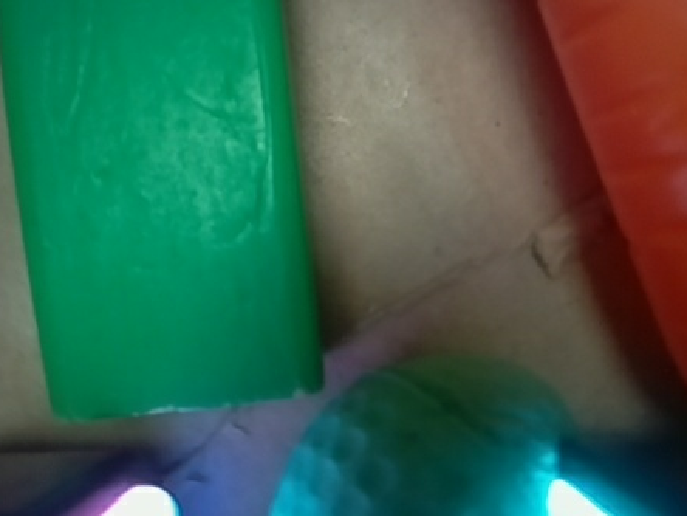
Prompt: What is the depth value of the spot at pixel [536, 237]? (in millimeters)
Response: Approximately 78 millimeters

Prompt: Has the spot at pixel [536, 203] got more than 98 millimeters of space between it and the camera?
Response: No

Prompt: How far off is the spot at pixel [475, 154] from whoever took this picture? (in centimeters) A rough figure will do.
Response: Approximately 8 centimeters

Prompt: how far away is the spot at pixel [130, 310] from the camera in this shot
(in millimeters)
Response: Approximately 64 millimeters

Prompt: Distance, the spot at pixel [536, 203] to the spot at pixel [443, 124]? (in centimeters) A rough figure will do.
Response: Approximately 2 centimeters

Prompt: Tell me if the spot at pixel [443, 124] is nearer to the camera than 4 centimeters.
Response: No

